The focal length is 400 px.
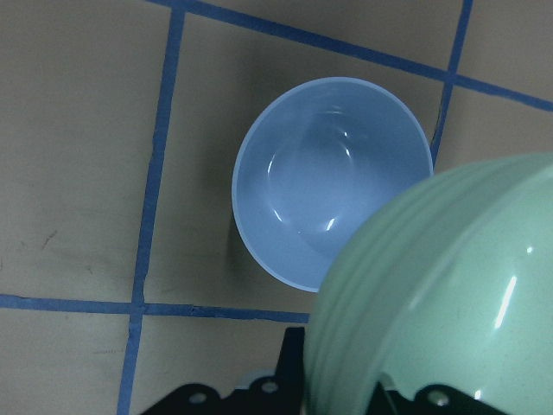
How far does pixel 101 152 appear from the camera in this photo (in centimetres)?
31.6

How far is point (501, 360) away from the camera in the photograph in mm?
178

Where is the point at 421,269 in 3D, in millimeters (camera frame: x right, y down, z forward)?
(33, 15, 97)

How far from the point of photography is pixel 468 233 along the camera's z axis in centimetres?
9.4

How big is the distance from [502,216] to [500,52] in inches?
11.80

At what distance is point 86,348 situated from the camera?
348 millimetres

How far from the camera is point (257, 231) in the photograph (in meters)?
0.338

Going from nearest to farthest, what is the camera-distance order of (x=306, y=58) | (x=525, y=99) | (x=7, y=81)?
(x=7, y=81)
(x=306, y=58)
(x=525, y=99)

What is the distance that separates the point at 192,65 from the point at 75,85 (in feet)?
0.287

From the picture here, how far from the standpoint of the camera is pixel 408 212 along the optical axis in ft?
0.385

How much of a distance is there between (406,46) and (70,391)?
0.426 meters

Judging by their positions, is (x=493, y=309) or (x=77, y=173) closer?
(x=493, y=309)

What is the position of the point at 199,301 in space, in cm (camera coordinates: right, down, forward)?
(-7.6, 8.5, 36.5)

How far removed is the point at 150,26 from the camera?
30.5 centimetres

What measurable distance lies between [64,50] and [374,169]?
25.8cm

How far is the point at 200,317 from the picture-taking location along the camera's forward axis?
37.0 centimetres

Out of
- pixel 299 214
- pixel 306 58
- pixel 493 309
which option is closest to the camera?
pixel 493 309

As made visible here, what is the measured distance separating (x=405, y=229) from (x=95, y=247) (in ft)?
0.954

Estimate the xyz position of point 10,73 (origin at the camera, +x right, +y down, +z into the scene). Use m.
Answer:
(-0.196, -0.095, 0.288)

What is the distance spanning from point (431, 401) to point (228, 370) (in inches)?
12.64

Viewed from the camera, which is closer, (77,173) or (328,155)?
(77,173)

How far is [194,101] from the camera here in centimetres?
32.5

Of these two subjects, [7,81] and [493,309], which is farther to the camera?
[7,81]
